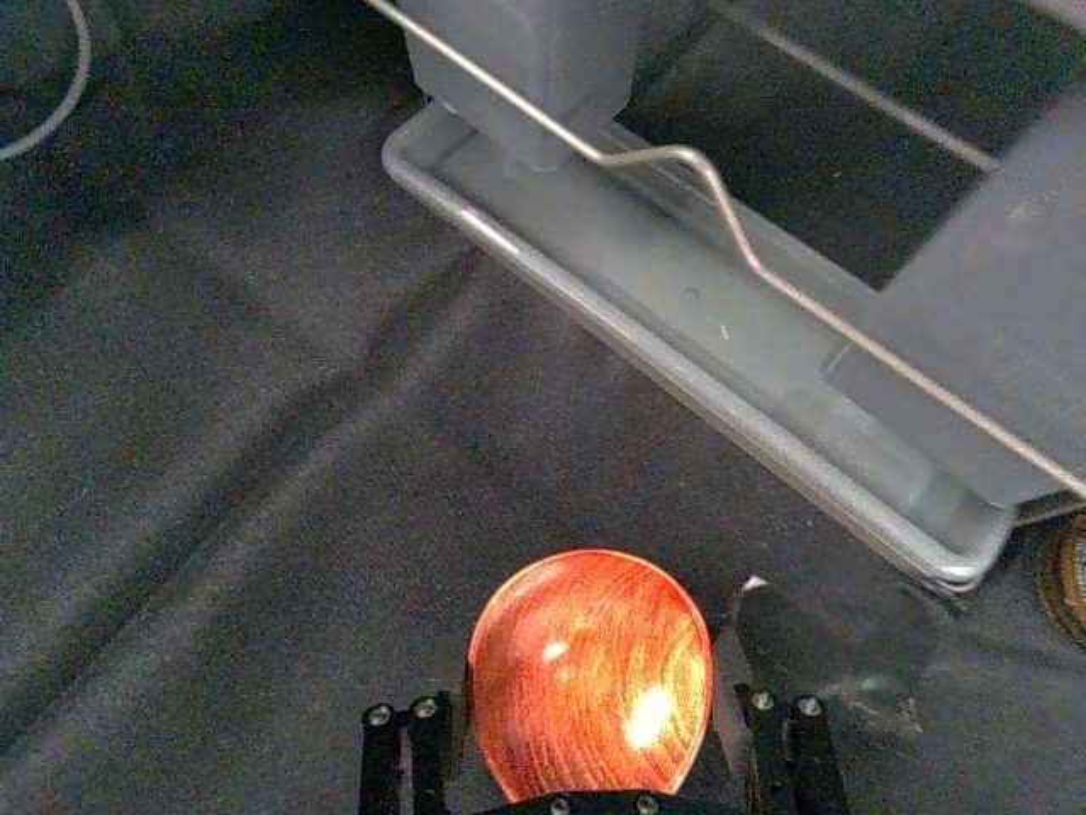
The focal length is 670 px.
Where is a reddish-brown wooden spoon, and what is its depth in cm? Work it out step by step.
Location: (589, 654)
Edges: (469, 680), (711, 666)
Apparent size = sqrt((711 - 469)^2 + (680 - 666)^2) = 242 px
Physical size ≈ 5.9 cm
Depth = focal length * physical size / apparent size = 670 * 5.9 / 242 = 16.3 cm
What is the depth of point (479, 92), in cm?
18.7
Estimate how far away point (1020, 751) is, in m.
0.187
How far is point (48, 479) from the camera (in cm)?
21.0
